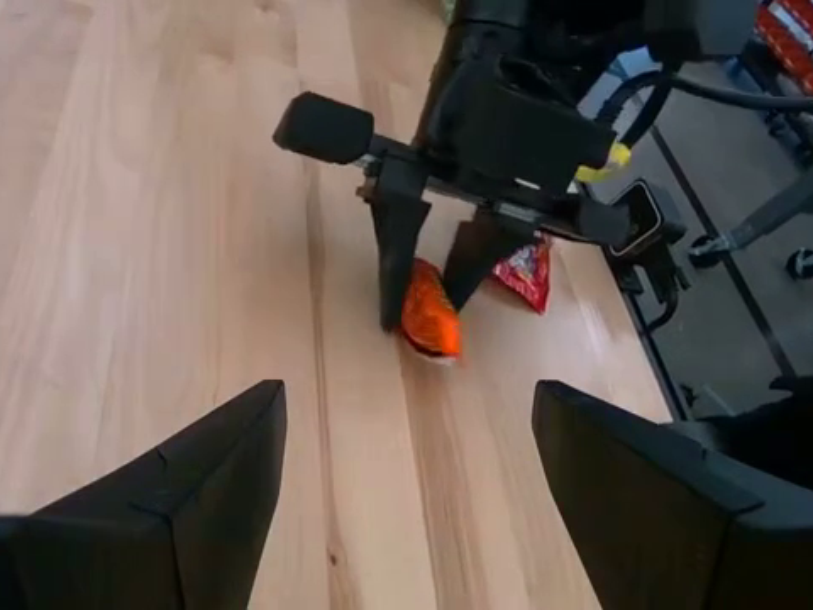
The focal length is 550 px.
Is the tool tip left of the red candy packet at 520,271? Yes
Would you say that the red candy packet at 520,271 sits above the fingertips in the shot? Yes.
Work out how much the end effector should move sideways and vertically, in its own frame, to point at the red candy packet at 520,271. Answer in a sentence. Aligning the claw with the red candy packet at 520,271 in the tool frame takes 89 mm to the right and 41 mm down.
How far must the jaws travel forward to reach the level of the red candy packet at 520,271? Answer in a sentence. The approach depth from the fingertips to the red candy packet at 520,271 is about 245 mm.
